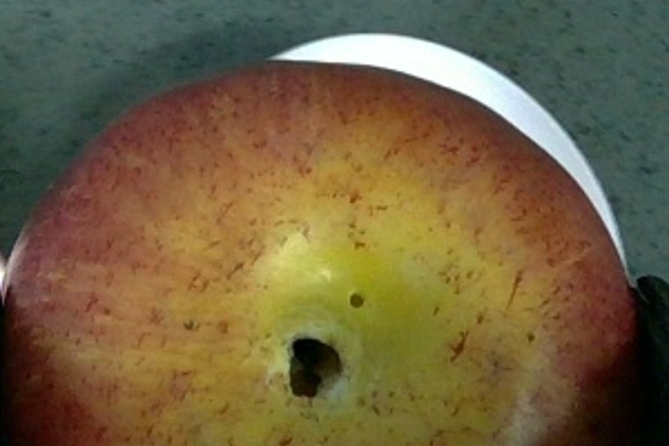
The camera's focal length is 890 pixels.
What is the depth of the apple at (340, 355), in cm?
9.3
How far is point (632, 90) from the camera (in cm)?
30.1
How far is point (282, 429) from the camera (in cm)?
8.3
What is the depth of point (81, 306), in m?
0.09
